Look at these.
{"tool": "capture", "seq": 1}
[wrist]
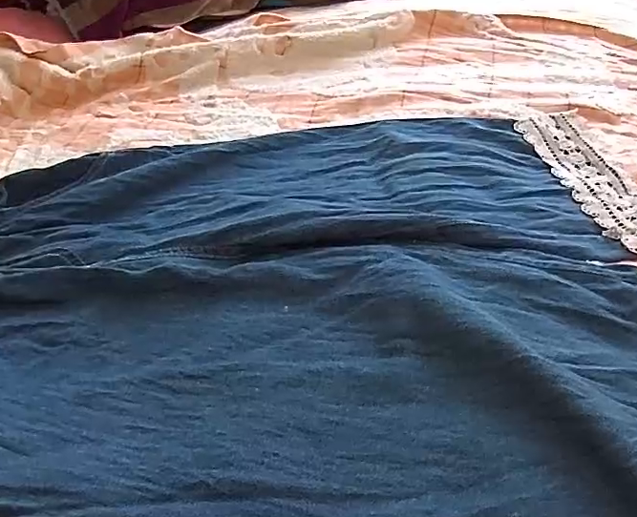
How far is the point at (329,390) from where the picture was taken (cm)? 24.3
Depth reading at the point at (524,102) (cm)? 54.4
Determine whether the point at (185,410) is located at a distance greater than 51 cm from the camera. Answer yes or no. No
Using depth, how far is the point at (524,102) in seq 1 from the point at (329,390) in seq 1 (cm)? 41.8
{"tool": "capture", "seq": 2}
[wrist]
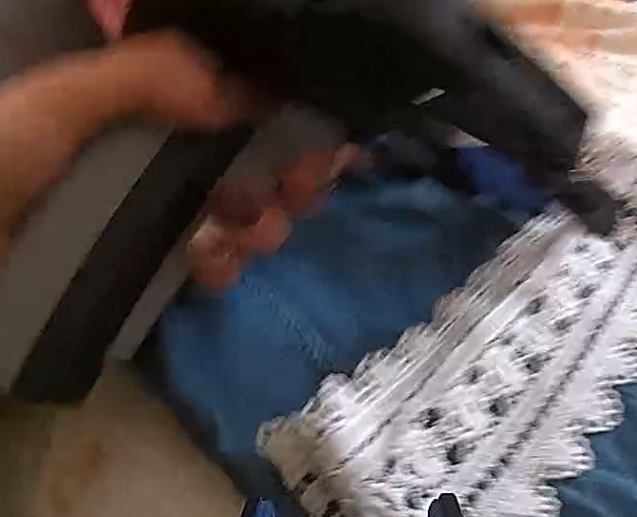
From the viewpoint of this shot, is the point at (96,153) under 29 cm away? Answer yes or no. Yes
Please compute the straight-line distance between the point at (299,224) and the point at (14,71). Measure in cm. 49.3
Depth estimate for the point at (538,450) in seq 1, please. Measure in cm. 20.5
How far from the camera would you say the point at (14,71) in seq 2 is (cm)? 56.7
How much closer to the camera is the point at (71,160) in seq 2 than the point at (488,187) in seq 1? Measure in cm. 27.0
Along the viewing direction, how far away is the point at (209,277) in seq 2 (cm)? 15.9
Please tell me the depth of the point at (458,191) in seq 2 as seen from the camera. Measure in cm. 24.5
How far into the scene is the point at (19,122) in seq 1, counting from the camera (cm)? 61.5
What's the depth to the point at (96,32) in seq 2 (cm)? 61.9
